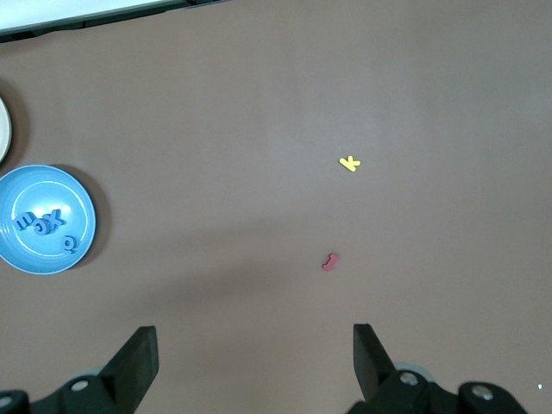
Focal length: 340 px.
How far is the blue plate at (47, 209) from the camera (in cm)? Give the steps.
Physical size ≈ 19.6 cm
Edge pixels: (47, 166), (47, 273)
Size in the image = 273 - 166 = 107 px
Distance = focal length * physical size / size in the image = 340 * 19.6 / 107 = 62.3 cm
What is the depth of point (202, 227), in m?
0.613
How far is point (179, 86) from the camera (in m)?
0.594
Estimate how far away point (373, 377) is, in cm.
11.6
